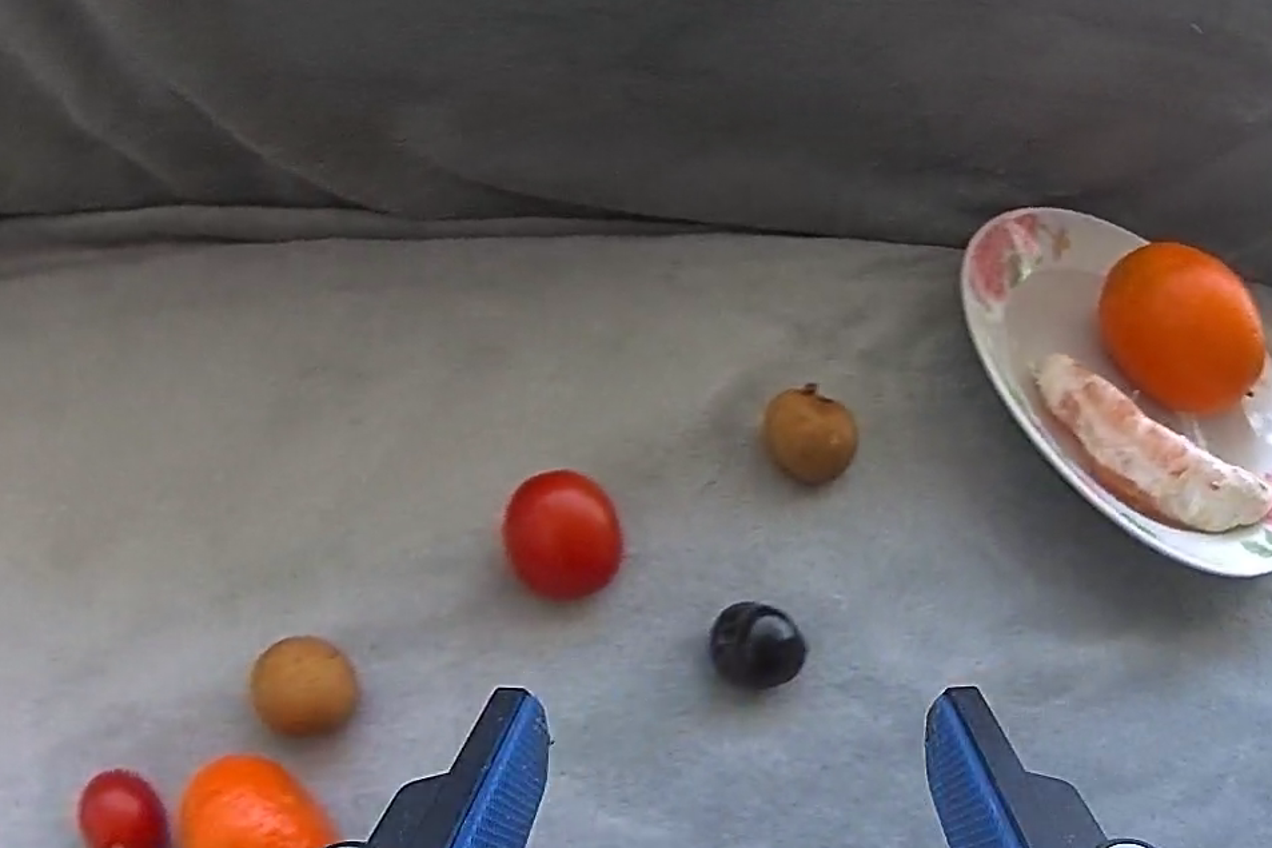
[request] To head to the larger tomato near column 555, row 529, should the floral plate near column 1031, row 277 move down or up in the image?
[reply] down
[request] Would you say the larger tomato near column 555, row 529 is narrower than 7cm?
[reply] yep
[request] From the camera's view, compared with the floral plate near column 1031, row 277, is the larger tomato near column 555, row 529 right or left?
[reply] left
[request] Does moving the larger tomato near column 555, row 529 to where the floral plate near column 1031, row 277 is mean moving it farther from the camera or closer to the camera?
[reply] farther
